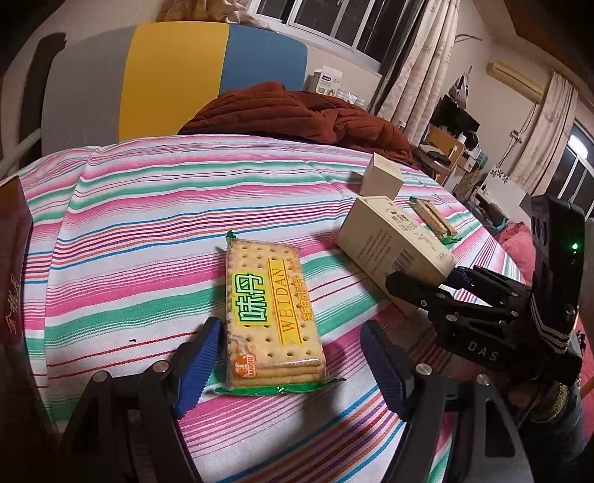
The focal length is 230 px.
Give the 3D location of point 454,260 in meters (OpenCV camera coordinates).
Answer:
(0.134, 0.000, 0.155)

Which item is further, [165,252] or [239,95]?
[239,95]

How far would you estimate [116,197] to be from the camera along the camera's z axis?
0.522 ft

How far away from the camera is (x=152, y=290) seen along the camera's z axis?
11.6 centimetres

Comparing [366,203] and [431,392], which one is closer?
[431,392]

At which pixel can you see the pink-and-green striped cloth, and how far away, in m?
(148,222), 0.153 m

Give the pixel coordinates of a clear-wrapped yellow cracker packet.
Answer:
[270,312]

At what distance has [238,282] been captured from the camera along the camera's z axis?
120 millimetres

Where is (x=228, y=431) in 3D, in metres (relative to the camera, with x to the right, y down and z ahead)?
(-0.028, 0.077, 0.078)

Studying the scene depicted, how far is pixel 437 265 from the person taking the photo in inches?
5.55

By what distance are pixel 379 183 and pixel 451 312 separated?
0.736ft

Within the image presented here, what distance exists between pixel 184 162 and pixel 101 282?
0.610 feet

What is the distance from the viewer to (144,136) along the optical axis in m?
0.602

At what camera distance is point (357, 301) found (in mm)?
160

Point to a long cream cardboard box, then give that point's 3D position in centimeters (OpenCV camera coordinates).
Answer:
(390, 237), at (7.4, -1.7, 16.1)

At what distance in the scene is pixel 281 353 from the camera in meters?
0.097

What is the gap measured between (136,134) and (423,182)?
37.04 inches

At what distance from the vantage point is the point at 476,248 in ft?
1.118

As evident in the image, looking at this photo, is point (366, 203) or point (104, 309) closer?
point (104, 309)

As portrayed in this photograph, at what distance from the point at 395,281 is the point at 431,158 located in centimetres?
172.3
